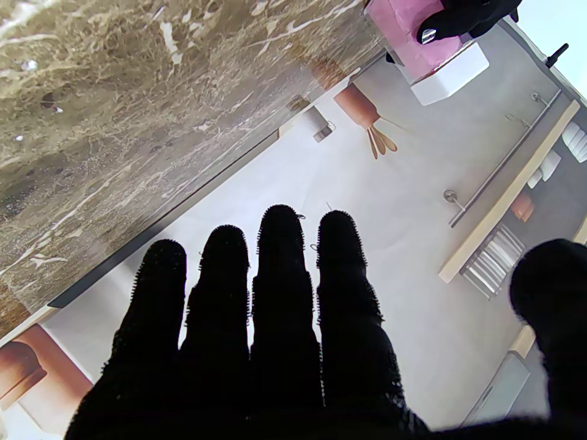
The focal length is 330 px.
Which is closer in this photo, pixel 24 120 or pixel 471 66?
pixel 24 120

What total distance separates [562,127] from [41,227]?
111.9cm

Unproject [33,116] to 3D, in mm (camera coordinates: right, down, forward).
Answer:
(-128, -51, 162)

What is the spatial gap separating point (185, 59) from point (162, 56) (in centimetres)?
2.2

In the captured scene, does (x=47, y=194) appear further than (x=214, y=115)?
No

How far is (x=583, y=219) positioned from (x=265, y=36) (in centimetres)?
92.2

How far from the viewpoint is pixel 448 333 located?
2.166 ft

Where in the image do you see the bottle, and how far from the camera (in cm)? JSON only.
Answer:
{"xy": [433, 55], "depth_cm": 37.3}

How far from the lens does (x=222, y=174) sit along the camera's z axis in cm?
55.6

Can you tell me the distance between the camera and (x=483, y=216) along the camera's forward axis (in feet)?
2.44

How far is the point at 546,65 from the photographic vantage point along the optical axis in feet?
3.02

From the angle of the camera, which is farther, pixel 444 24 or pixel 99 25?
pixel 444 24

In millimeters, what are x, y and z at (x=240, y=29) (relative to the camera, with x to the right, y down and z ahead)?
(-37, -133, 231)

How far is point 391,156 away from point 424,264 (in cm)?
23.9

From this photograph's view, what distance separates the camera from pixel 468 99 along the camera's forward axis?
32.29 inches

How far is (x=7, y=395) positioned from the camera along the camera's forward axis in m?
0.46

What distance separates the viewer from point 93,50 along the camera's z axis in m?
0.16

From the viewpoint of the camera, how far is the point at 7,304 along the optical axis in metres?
0.33
